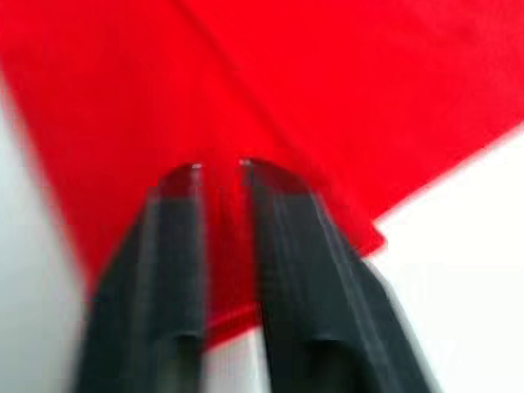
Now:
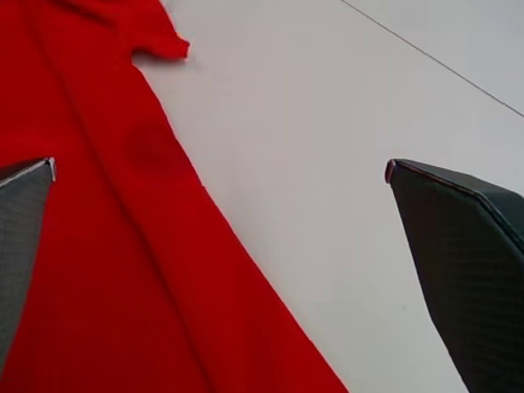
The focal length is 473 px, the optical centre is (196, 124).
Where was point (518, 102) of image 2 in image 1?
out of view
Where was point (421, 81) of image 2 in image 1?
out of view
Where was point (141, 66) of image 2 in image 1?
out of view
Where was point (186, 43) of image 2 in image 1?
out of view
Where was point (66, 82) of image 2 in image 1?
out of view
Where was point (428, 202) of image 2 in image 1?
on the gripper
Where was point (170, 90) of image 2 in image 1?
out of view
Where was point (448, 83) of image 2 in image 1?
out of view
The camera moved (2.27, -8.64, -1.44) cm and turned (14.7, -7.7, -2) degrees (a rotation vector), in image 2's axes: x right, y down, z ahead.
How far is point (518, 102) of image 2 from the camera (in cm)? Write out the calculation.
Same point in image 1: out of view, so can't triangulate
Depth by eye ≈ 28.4 cm
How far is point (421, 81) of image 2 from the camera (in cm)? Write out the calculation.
Same point in image 1: out of view, so can't triangulate
Depth by eye ≈ 30.0 cm
